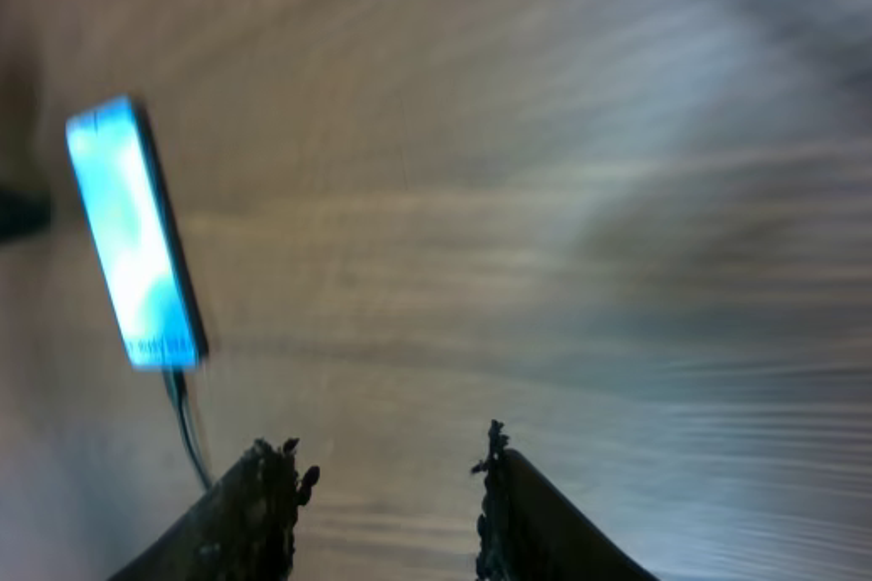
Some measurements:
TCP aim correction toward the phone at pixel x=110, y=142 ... 17.0 cm to the left and 1.0 cm up
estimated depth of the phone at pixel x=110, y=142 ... 31.9 cm
